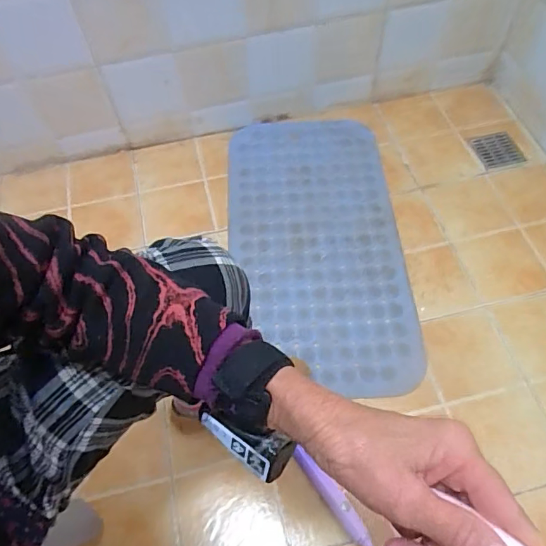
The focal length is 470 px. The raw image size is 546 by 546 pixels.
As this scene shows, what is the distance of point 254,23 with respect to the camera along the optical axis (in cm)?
92.2

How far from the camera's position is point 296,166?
41.53 inches

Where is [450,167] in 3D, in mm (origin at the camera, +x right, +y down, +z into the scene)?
(390, -232, 1041)

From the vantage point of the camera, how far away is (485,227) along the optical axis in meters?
0.964

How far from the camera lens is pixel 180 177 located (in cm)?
106.0

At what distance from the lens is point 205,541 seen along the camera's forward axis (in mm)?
689

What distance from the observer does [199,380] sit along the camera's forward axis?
0.960 feet

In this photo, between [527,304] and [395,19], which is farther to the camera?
[395,19]

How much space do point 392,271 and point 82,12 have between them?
714 mm

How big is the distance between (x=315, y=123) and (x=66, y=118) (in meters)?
0.544

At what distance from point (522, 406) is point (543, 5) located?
0.780 m

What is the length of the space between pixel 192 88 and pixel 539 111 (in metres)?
0.749

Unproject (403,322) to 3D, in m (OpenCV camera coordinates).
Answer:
(0.233, 0.088, 0.850)

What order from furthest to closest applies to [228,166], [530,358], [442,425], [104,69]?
[228,166]
[104,69]
[530,358]
[442,425]

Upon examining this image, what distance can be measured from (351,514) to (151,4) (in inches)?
35.10

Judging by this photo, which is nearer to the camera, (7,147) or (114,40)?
(114,40)

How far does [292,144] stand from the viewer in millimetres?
1086

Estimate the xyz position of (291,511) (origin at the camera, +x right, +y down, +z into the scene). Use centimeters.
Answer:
(2.8, 35.6, 70.8)

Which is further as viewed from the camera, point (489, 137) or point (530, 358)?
point (489, 137)

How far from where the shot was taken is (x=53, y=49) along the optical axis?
854 millimetres

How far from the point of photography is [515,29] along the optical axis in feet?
3.366

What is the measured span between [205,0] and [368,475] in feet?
2.878

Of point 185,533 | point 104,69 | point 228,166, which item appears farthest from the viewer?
point 228,166
